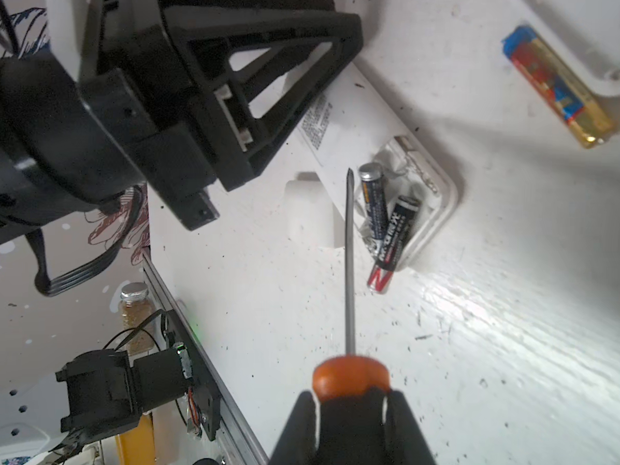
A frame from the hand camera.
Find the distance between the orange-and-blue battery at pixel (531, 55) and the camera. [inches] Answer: In this image, the depth of the orange-and-blue battery at pixel (531, 55) is roughly 4.3 in.
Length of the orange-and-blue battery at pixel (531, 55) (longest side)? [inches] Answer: The longest visible dimension of the orange-and-blue battery at pixel (531, 55) is 1.7 in.
